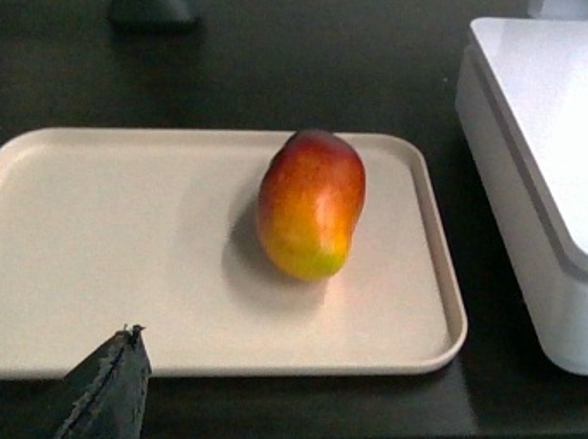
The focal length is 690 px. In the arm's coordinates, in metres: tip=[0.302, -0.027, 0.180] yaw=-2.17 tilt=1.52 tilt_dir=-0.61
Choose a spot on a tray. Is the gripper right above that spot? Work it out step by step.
Tray: at (68, 252)
Where the gripper would land: below the picture
Offset right in the picture: about -0.166 m
Offset up in the picture: about 0.257 m
Picture right, in the arm's axes = (cos(yaw), sin(yaw)) = (cos(-2.17), sin(-2.17)) = (-0.564, -0.826)
Picture up, in the arm's axes = (-sin(yaw), cos(yaw)) = (0.826, -0.564)
Move = offset right * picture right + offset up * picture up = -0.166 * (-0.564, -0.826) + 0.257 * (0.826, -0.564) = (0.306, -0.008) m
Goal = tip + move = (0.302, -0.027) + (0.306, -0.008) = (0.608, -0.035) m
Length of the move = sqrt(0.306^2 + (-0.008)^2) = 0.306 m
Lined up (within 0.02 m)? 0.306 >= 0.02, so no
